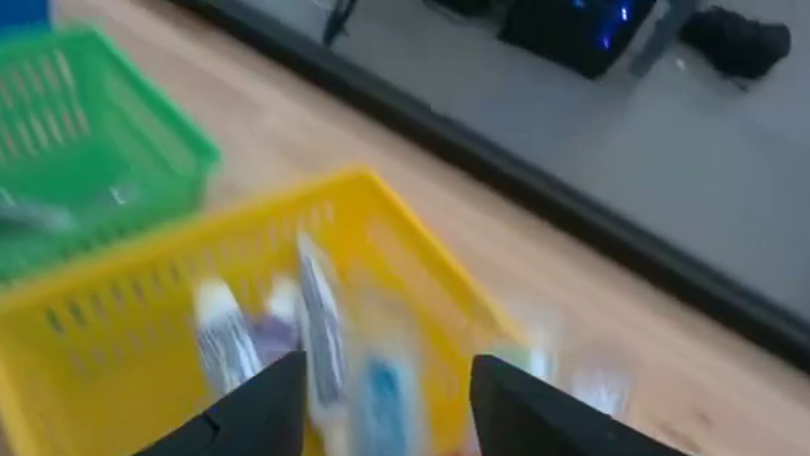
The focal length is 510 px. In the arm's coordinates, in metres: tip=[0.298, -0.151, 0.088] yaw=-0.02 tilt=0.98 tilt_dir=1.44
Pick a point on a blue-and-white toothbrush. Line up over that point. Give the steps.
Blue-and-white toothbrush: pixel (381, 411)
Where the gripper would land: (373, 419)
Error right in the image: about 0.002 m
Error up in the image: about 0.002 m
Image right, in the arm's axes = (cos(yaw), sin(yaw)) = (cos(-0.02), sin(-0.02)) = (1.000, -0.020)
Image up, in the arm's axes = (-sin(yaw), cos(yaw)) = (0.020, 1.000)
Move = error right * image right + error up * image up = 0.002 * (1.000, -0.020) + 0.002 * (0.020, 1.000) = (0.002, 0.002) m
New position = tip + move = (0.298, -0.151) + (0.002, 0.002) = (0.300, -0.149) m
Distance to move = sqrt(0.002^2 + 0.002^2) = 0.003 m
Already lined up (within 0.02 m)? 0.003 < 0.02, so yes
